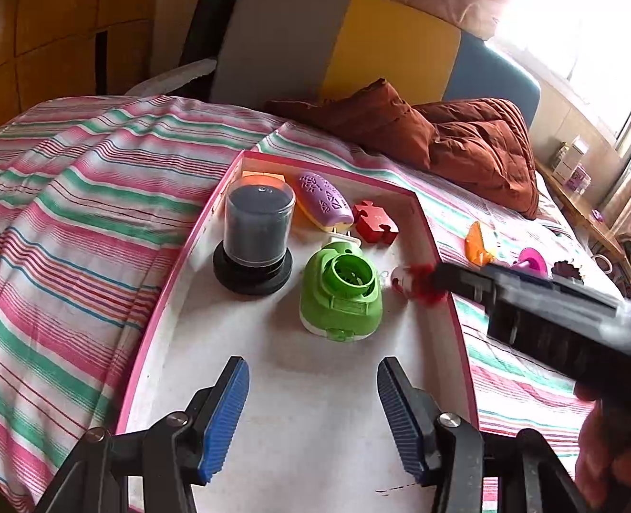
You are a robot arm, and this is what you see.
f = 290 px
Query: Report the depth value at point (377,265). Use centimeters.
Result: ~24.4 centimeters
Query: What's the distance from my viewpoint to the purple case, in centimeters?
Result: ~24.4 centimeters
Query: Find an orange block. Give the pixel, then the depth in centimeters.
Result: (481,241), 29.2 centimeters
